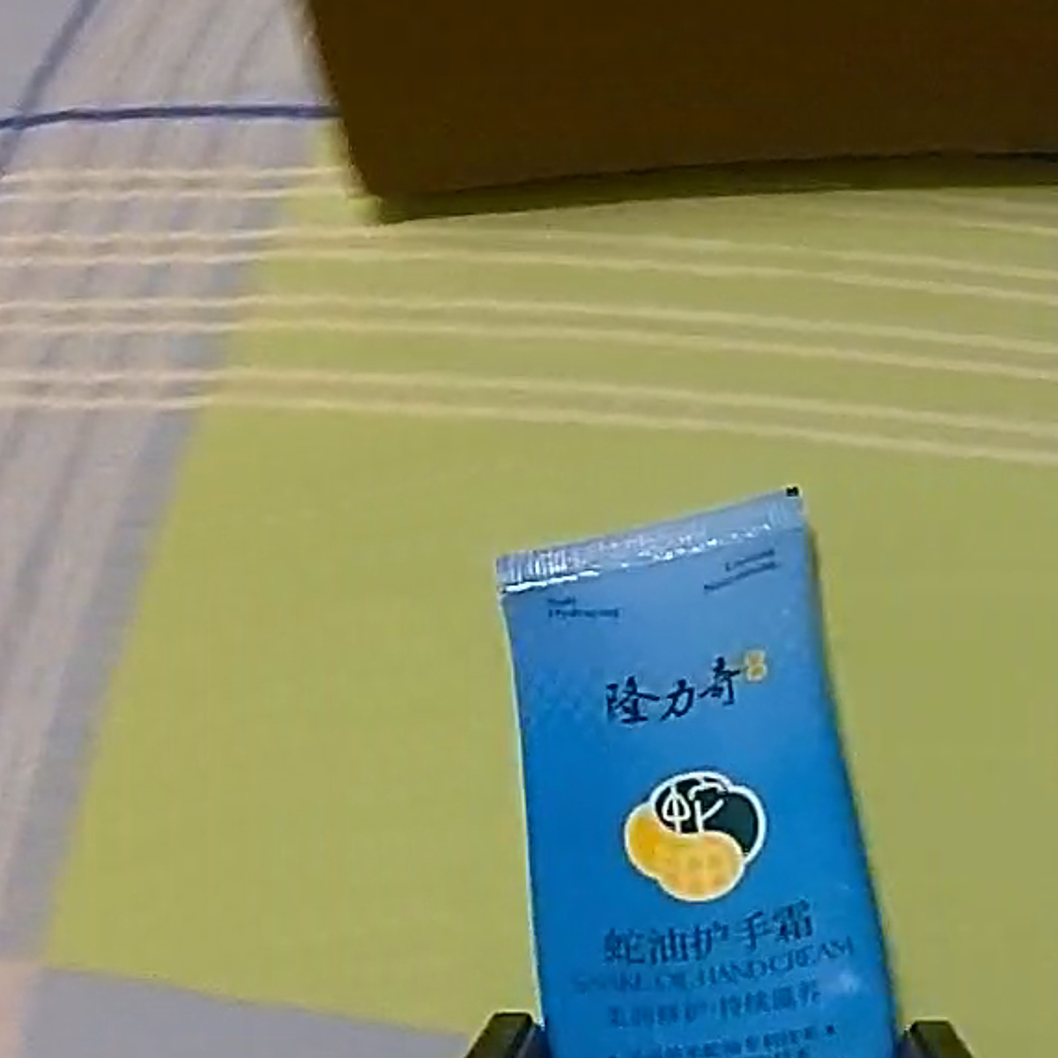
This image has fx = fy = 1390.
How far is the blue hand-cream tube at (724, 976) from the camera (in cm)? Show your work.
Real size: about 4.1 cm
Edges: (539, 1011), (885, 947)
Size in pixels = sqrt((885 - 539)^2 + (1011 - 947)^2) = 352 px
Distance = focal length * real size / size in pixels = 1390 * 4.1 / 352 = 16.2 cm
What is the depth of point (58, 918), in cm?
18.2
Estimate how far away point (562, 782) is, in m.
0.172
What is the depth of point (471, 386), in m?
0.222
